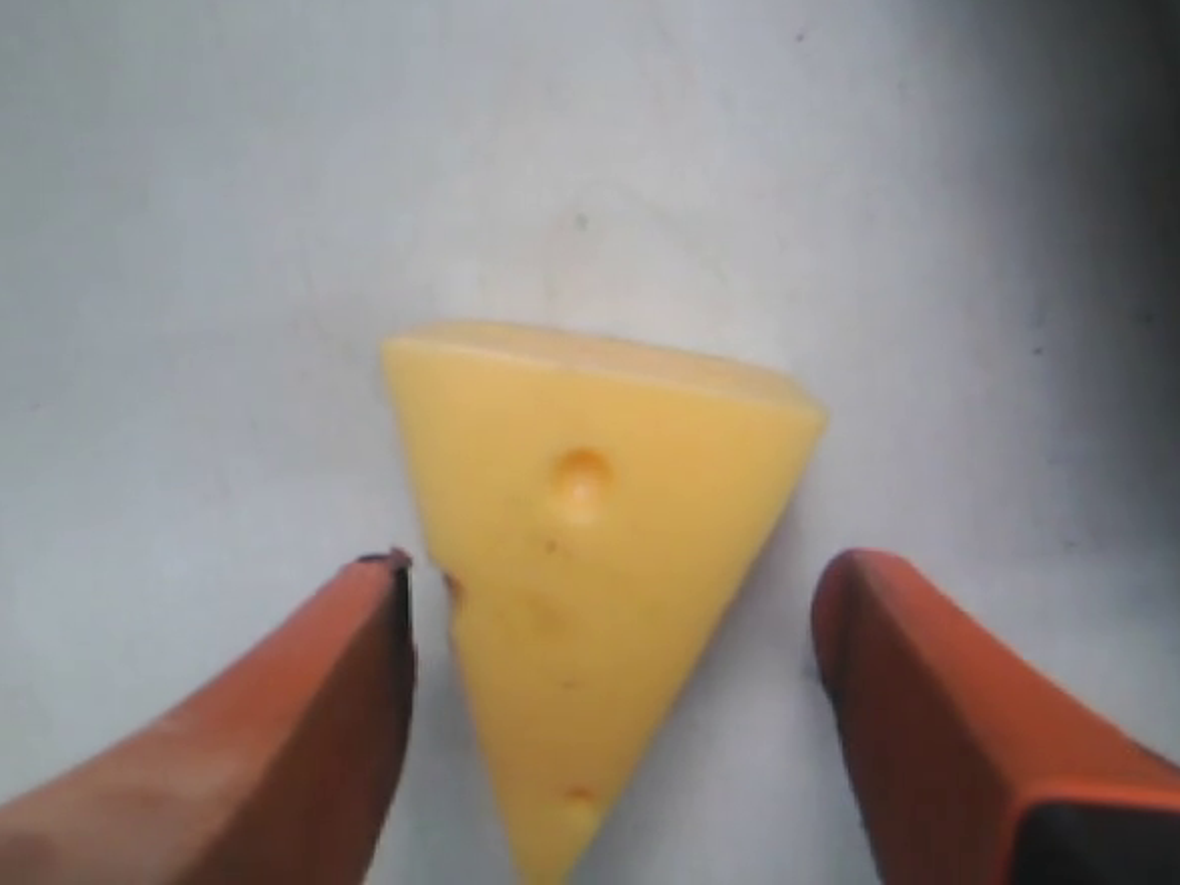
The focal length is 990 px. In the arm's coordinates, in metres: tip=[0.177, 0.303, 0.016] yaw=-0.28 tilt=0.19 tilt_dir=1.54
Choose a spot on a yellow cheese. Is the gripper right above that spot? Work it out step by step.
Yellow cheese: pixel (590, 564)
Where the gripper would land: (629, 623)
Offset right in the image ~ -0.004 m
Offset up in the image ~ 0.010 m
Image right, in the arm's axes = (cos(yaw), sin(yaw)) = (cos(-0.28), sin(-0.28)) = (0.961, -0.276)
Image up, in the arm's axes = (-sin(yaw), cos(yaw)) = (0.276, 0.961)
Move = offset right * image right + offset up * image up = -0.004 * (0.961, -0.276) + 0.010 * (0.276, 0.961) = (-0.001, 0.011) m
Target = tip + move = (0.177, 0.303) + (-0.001, 0.011) = (0.176, 0.314) m
Length of the move = sqrt((-0.001)**2 + 0.011**2) = 0.011 m
Lined up (within 0.02 m)? 0.011 < 0.02, so yes
